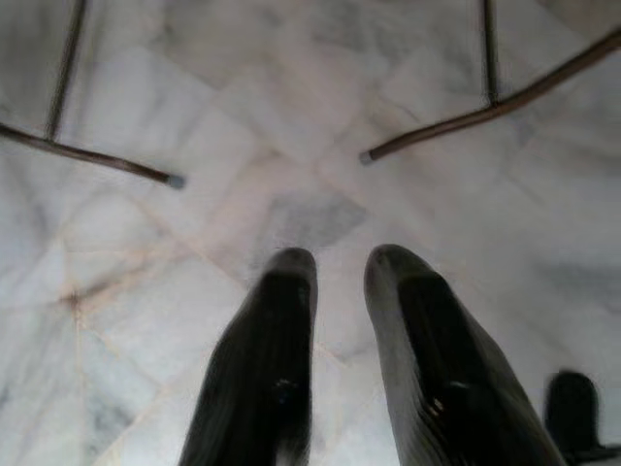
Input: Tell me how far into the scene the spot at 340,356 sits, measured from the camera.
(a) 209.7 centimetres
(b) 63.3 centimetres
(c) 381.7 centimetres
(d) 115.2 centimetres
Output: b
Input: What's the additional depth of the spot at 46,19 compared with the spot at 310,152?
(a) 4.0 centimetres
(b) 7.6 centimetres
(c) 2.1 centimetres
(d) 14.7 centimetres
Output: d
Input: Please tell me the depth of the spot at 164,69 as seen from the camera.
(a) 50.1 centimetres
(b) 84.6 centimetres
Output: b
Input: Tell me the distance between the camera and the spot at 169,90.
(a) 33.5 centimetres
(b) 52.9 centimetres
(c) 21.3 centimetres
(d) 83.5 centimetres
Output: d
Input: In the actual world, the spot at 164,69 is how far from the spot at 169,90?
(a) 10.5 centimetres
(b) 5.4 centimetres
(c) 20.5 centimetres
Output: b
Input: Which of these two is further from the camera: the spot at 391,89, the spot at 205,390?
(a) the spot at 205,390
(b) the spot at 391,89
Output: b
